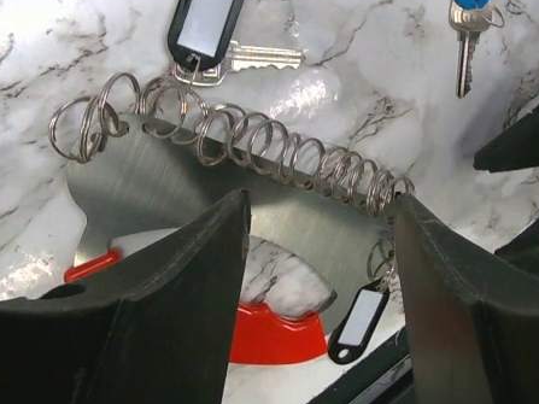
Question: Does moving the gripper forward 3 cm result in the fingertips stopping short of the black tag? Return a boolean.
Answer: true

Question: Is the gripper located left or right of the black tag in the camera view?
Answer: right

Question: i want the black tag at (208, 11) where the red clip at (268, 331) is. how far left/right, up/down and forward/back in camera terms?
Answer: 1.8 cm right; 13.3 cm down; 3.1 cm forward

